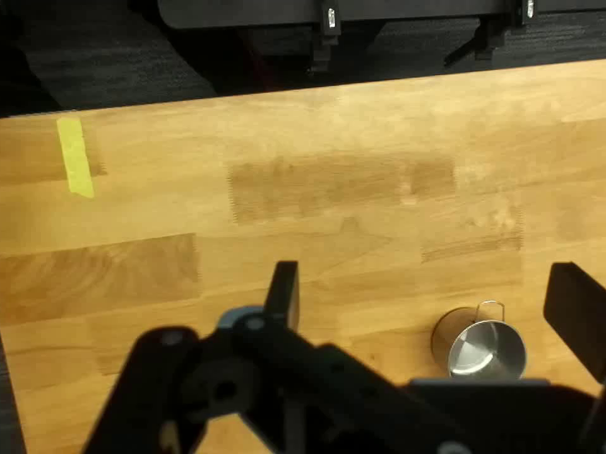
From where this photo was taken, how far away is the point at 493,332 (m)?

0.571

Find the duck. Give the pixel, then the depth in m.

not in view

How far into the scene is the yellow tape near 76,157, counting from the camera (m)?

0.534

